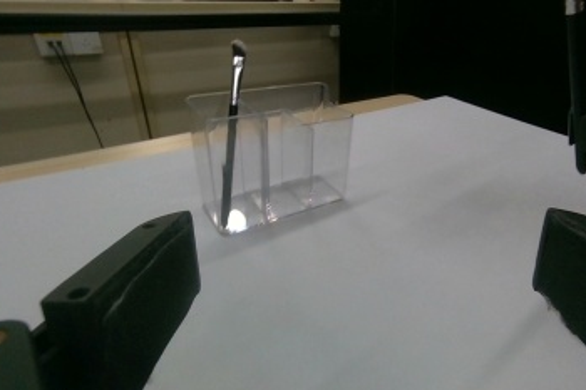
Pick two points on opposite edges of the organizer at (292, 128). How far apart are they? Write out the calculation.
True span ≈ 11.5 cm
Edges: (266, 87), (285, 217)
Span in pixels = sqrt((285 - 266)^2 + (217 - 87)^2) = 131 px
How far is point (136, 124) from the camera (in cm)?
139.8
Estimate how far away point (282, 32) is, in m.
1.619
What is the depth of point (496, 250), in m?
0.306
